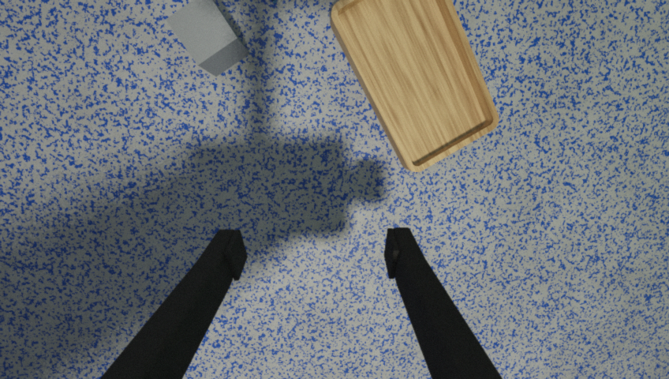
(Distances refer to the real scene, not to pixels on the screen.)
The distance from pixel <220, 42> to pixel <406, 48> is 11.6 centimeters.
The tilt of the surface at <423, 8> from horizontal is 0 degrees.
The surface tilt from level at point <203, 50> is 0 degrees.
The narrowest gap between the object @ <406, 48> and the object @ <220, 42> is 5.7 centimeters.
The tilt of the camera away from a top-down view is 12 degrees.
